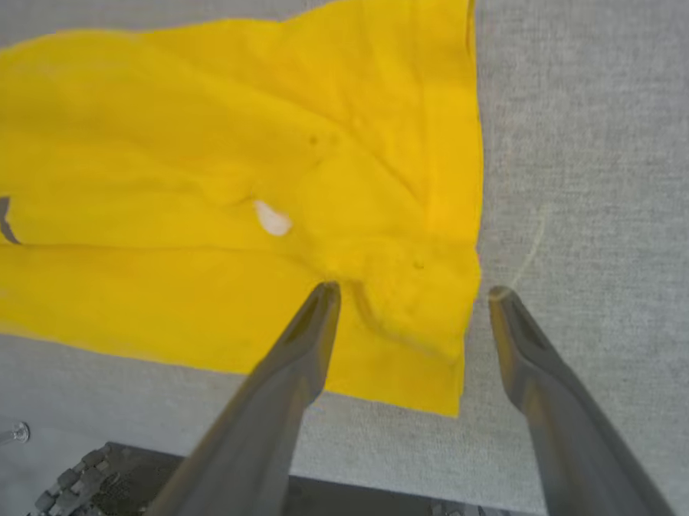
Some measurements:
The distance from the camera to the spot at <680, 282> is 11 cm.
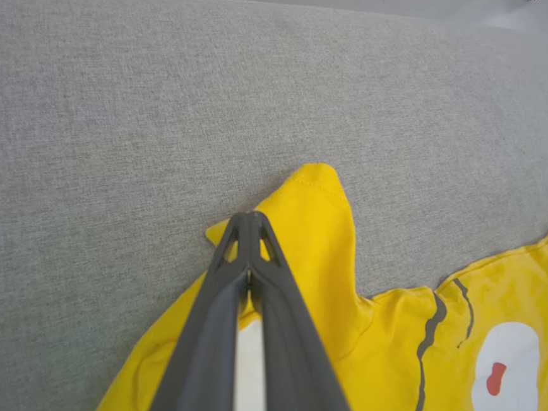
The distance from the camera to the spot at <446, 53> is 28 cm.
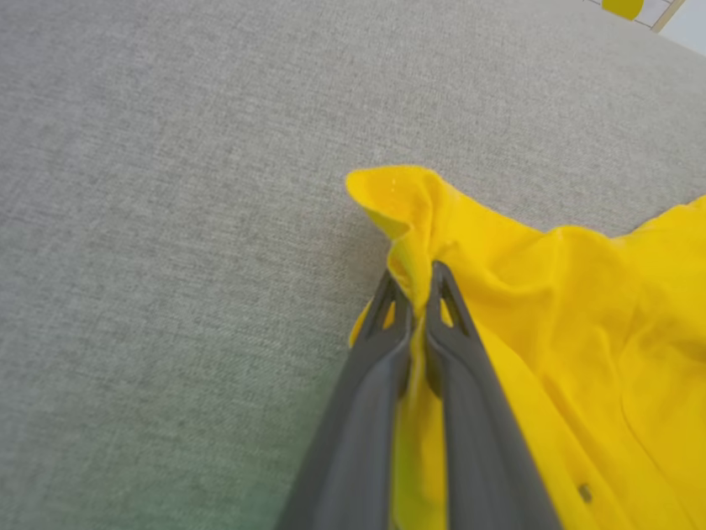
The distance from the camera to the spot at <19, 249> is 13 cm.
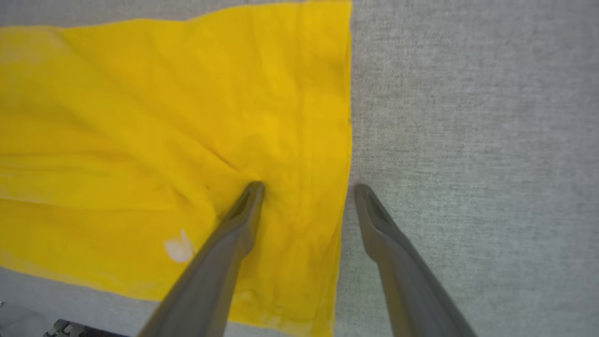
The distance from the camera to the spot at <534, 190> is 9 cm.
